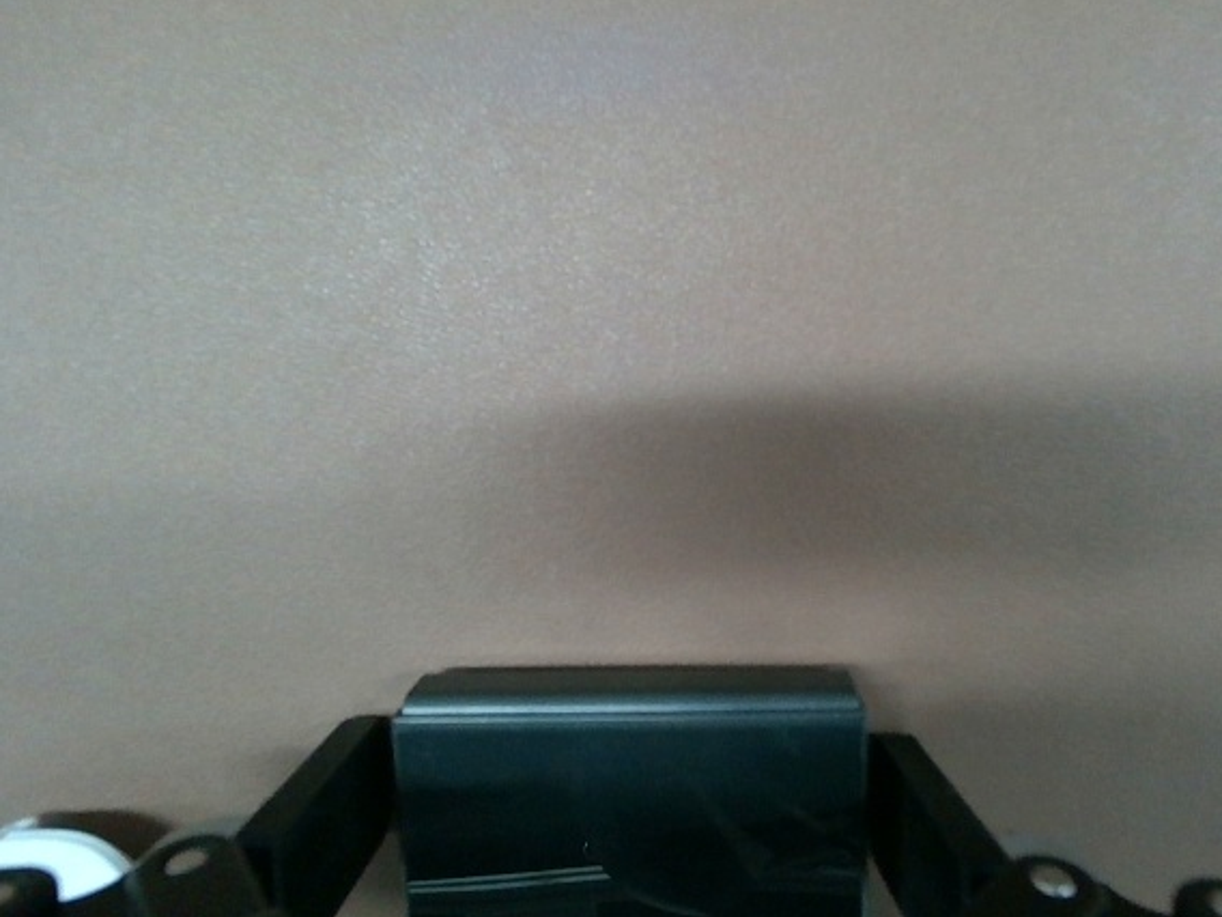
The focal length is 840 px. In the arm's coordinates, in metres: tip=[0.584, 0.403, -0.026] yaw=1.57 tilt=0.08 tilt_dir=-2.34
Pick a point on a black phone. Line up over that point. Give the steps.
Black phone: at (635, 801)
Where the gripper would land: (639, 741)
Gap right in the picture ≈ 0.004 m
Gap up in the picture ≈ 0.009 m (as if seen from straight overhead; perspective puts the point's pixel below the landing spot)
Picture right, in the arm's axes = (cos(yaw), sin(yaw)) = (cos(1.57), sin(1.57)) = (0.001, 1.000)
Picture up, in the arm's axes = (-sin(yaw), cos(yaw)) = (-1.000, 0.001)
Move = gap right * picture right + gap up * picture up = 0.004 * (0.001, 1.000) + 0.009 * (-1.000, 0.001) = (-0.009, 0.004) m
Target = tip + move = (0.584, 0.403) + (-0.009, 0.004) = (0.575, 0.407) m
Distance to move = sqrt((-0.009)^2 + 0.004^2) = 0.010 m
Lined up to begin with (within 0.02 m)? 0.010 < 0.02, so yes
